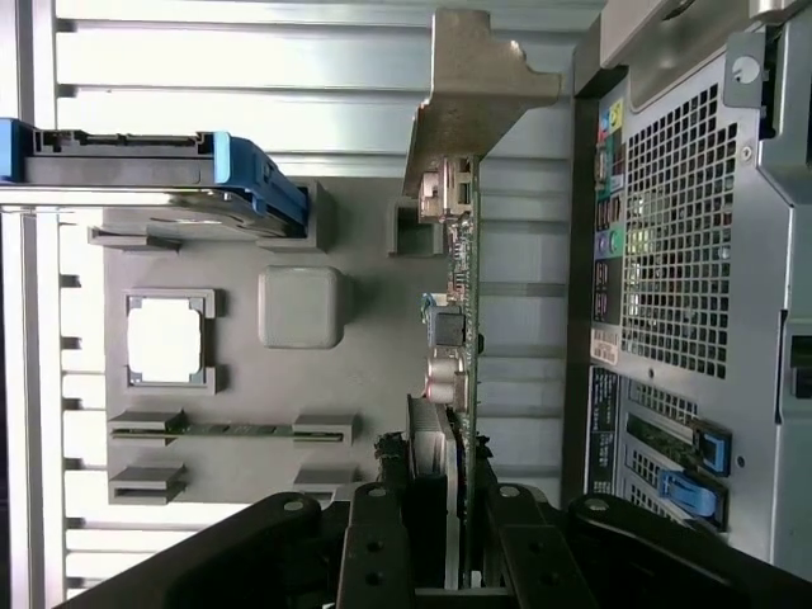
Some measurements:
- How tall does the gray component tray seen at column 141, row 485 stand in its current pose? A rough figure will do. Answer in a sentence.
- The gray component tray seen at column 141, row 485 stands 3 cm high.
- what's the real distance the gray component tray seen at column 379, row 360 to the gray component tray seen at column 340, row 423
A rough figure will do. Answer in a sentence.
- A straight line from the gray component tray seen at column 379, row 360 to the gray component tray seen at column 340, row 423 would be 5 cm long.
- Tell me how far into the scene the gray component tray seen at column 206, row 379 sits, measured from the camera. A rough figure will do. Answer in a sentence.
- The distance between the camera and the gray component tray seen at column 206, row 379 comes out to 30 cm.
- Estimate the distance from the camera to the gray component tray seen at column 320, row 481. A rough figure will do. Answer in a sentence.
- The distance between the camera and the gray component tray seen at column 320, row 481 comes out to 30 cm.
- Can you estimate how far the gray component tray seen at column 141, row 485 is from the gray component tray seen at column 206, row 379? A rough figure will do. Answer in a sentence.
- Between the gray component tray seen at column 206, row 379 and the gray component tray seen at column 141, row 485, the distance is 7 cm.
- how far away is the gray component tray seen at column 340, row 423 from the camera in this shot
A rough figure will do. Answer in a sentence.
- The camera is separated from the gray component tray seen at column 340, row 423 by 30 cm.
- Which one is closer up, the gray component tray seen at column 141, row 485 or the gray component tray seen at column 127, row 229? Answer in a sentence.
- Looking at the gray component tray seen at column 141, row 485 and the gray component tray seen at column 127, row 229, what sits nearer the lens is the gray component tray seen at column 127, row 229.
